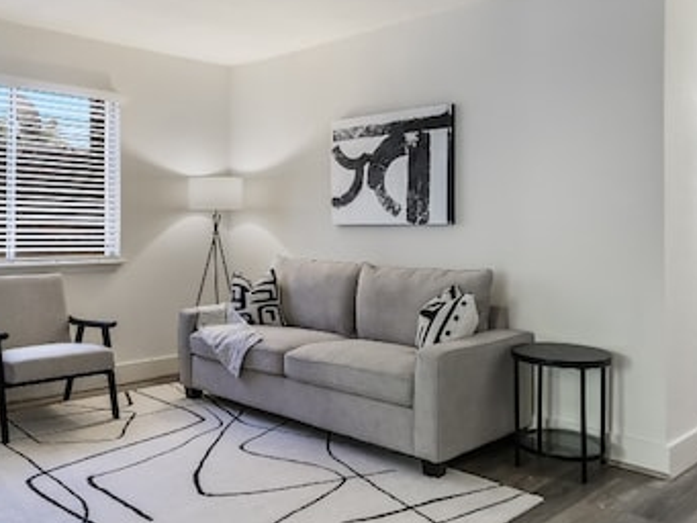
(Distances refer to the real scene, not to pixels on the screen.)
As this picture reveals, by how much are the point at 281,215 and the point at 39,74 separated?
199 centimetres

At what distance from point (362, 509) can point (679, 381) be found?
5.71 feet

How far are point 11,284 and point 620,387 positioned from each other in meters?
3.51

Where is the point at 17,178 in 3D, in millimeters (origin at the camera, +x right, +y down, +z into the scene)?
(-2205, -552, 4370)

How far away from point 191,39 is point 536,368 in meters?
3.17

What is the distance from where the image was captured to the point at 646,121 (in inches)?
133

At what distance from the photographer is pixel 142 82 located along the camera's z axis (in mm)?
4987

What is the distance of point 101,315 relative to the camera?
4.81 m

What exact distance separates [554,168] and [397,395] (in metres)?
1.49

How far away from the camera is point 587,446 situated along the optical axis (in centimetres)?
357

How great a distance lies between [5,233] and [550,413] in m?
3.52

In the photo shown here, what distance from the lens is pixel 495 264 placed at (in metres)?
4.01

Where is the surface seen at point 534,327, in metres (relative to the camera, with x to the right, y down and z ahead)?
(1.01, 0.36, 3.86)

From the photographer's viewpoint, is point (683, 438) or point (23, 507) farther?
point (683, 438)

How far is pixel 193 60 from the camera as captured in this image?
530 cm

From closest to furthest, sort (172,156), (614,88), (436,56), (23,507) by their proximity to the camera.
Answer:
1. (23,507)
2. (614,88)
3. (436,56)
4. (172,156)

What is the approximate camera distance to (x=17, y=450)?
3.46 meters

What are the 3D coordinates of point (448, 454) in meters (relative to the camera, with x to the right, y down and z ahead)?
(0.45, 0.89, 3.27)

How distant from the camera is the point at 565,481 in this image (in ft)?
10.9

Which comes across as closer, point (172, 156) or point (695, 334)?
point (695, 334)

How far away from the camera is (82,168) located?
186 inches

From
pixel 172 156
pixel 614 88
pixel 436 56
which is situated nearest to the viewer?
pixel 614 88

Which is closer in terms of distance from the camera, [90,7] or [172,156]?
[90,7]
